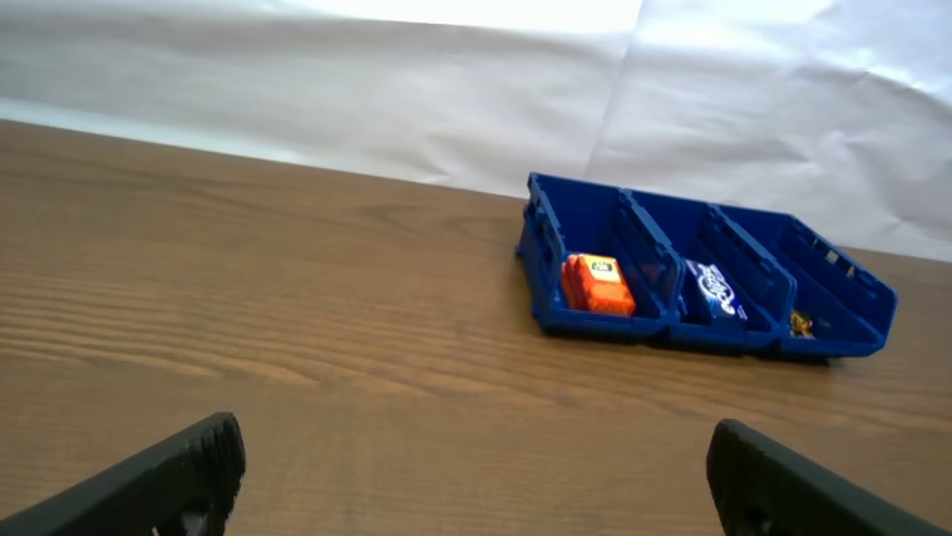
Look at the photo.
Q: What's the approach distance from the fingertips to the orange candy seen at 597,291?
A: Looks like 274 millimeters.
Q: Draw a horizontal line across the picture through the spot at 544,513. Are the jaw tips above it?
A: Yes.
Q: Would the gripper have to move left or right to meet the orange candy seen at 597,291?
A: Going by the photo, right.
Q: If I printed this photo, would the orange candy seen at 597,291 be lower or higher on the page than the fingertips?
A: The orange candy seen at 597,291 is higher in the photo.
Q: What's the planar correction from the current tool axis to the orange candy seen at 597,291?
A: It's 88 millimeters right and 115 millimeters down in the gripper's frame.
